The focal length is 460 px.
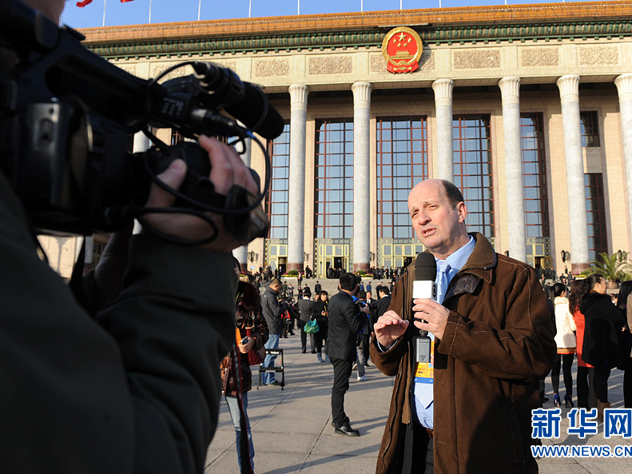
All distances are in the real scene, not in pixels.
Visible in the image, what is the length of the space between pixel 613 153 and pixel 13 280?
37126 mm

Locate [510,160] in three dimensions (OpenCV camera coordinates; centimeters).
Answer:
(1165, -461, 2817)

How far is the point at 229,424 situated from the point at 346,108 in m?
30.4

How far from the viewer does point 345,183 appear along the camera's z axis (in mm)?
33997

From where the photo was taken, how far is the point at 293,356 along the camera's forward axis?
13.4 meters

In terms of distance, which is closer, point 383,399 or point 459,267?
point 459,267

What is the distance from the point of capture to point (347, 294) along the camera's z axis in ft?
24.0

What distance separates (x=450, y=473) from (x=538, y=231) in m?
33.2

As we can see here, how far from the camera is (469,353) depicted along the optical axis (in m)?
2.27

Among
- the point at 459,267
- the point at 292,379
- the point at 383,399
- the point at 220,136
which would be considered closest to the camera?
the point at 220,136

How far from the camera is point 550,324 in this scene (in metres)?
2.48

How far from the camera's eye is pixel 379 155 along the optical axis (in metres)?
33.7

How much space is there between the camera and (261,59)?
3035 cm

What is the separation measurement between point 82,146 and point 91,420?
0.38 metres

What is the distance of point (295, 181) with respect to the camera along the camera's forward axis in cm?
2913

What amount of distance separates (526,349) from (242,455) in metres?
1.69

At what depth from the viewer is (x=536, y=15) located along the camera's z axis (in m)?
27.9

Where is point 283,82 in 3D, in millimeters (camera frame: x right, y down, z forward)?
(-2139, -10030, 30160)

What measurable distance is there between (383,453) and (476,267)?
1152 millimetres

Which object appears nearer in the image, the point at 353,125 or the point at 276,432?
the point at 276,432

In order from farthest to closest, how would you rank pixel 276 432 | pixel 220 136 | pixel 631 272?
pixel 631 272, pixel 276 432, pixel 220 136

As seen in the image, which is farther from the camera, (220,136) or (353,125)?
(353,125)

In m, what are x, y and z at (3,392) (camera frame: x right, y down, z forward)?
(-0.29, 0.15, 0.43)
